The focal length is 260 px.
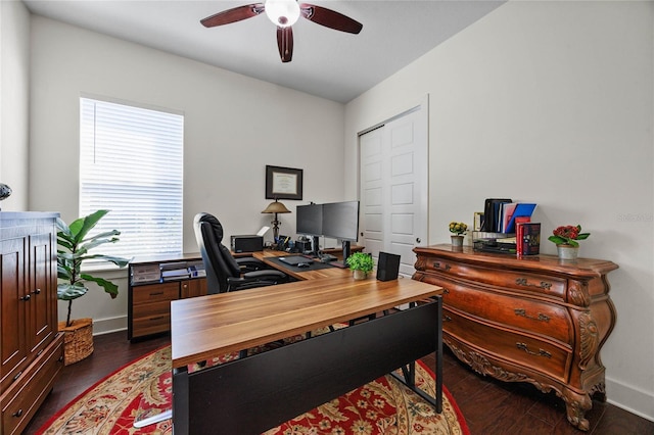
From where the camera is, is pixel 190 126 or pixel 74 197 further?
pixel 190 126

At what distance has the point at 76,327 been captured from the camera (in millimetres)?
2180

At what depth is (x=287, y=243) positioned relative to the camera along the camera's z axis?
3.37 m

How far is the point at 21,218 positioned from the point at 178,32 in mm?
2290

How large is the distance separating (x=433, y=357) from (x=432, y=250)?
3.13ft

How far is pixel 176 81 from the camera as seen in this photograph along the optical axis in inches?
123

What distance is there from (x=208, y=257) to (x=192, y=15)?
2280mm

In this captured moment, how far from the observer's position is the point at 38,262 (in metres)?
1.64

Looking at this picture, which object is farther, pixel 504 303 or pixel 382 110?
pixel 382 110

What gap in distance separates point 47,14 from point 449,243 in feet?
14.9

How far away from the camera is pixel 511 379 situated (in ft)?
5.68

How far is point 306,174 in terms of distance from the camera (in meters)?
4.03

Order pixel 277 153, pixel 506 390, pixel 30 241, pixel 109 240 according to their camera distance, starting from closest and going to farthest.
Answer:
pixel 30 241, pixel 506 390, pixel 109 240, pixel 277 153

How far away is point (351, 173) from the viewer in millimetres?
4250

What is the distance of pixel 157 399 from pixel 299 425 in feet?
3.20

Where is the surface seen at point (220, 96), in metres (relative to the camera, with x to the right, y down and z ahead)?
(-1.38, -1.57, 3.39)

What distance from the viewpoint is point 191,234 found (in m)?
3.21

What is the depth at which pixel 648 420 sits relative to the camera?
5.16 feet

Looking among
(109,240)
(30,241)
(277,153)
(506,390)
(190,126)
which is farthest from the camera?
(277,153)

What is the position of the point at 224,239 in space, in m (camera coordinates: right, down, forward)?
(-1.36, 0.29, 3.47)

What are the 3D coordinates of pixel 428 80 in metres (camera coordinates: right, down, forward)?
(1.15, -1.55, 2.95)

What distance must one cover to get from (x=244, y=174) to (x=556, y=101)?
3.28m

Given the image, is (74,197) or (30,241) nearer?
(30,241)
